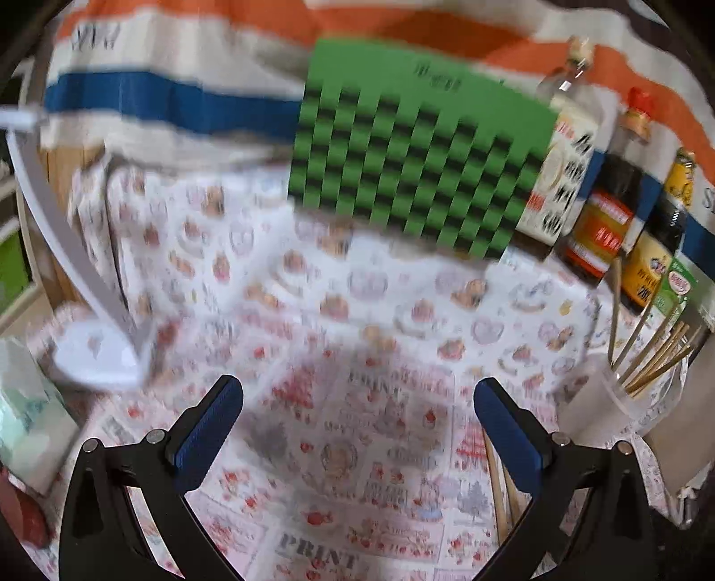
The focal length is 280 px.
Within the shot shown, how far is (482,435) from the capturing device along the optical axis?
0.226m

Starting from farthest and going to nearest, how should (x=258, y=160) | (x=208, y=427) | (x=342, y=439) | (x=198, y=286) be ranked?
(x=198, y=286) → (x=258, y=160) → (x=342, y=439) → (x=208, y=427)

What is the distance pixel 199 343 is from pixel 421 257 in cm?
23.8

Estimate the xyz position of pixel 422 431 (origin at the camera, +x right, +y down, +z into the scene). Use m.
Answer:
(0.060, 0.121, 0.222)

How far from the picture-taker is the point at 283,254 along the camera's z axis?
25.1 centimetres

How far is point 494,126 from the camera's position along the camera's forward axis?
0.138 m

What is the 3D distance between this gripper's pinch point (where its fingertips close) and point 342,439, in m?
0.107

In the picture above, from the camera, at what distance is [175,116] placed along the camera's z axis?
0.623ft

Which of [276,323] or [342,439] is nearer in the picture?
[342,439]

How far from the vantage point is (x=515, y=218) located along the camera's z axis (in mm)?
172

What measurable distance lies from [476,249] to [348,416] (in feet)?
0.568

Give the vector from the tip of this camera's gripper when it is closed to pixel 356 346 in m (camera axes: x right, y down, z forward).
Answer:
(0.001, 0.017, 0.163)

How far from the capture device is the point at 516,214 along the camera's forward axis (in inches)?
6.70

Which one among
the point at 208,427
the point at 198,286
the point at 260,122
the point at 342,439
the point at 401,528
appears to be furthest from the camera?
the point at 198,286

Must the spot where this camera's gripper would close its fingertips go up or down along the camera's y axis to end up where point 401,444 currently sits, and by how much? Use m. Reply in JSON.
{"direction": "down", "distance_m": 0.090}

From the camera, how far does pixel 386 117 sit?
5.95 inches

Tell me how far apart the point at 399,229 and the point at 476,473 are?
0.721 feet

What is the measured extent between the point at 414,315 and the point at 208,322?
22.7cm

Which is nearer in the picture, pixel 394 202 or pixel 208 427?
pixel 208 427

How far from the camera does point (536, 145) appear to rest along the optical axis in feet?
0.447

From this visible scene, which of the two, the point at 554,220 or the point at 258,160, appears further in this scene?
the point at 258,160

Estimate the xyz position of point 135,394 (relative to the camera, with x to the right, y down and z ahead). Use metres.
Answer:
(-0.197, 0.086, 0.174)

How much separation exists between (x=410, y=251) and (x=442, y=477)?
195mm

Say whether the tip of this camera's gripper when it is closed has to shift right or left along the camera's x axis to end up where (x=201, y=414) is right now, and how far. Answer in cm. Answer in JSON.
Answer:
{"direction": "left", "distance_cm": 5.2}

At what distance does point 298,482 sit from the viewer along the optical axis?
0.162 metres

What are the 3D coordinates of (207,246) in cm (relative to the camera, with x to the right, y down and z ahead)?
(-16.4, -5.6, 26.6)

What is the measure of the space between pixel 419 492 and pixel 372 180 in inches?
9.36
